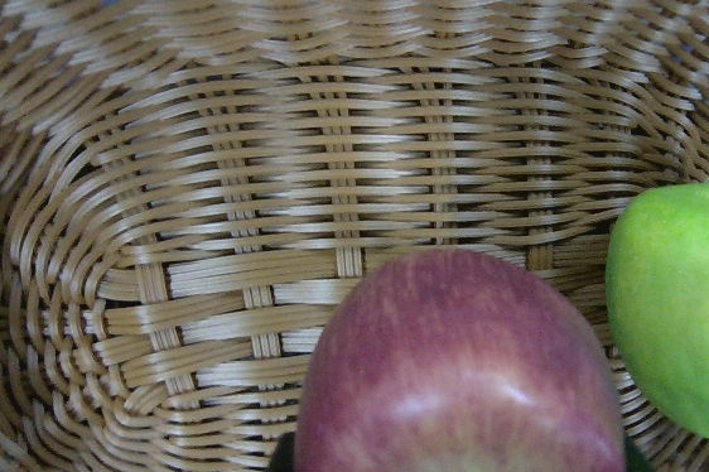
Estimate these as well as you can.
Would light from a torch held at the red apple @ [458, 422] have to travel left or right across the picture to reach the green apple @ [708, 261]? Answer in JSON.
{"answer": "right"}
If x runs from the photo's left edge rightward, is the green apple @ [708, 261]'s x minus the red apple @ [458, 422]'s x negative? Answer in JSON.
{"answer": "no"}
